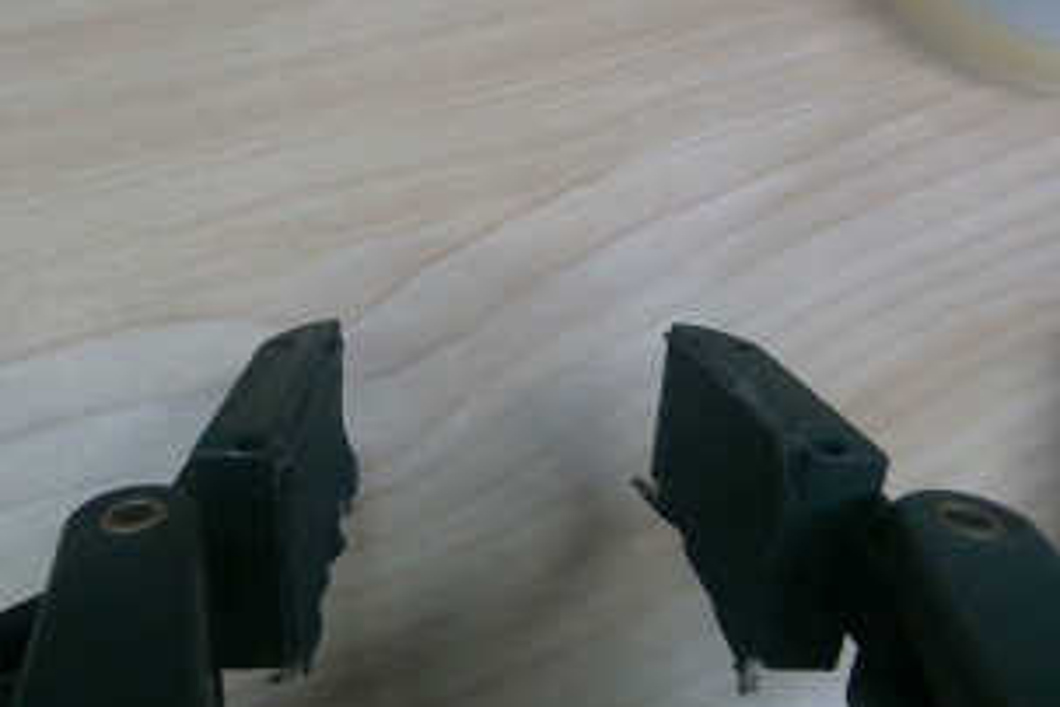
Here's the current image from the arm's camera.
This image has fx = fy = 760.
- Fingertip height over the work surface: 4.2 cm
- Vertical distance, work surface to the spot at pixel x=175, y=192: 0.0 cm
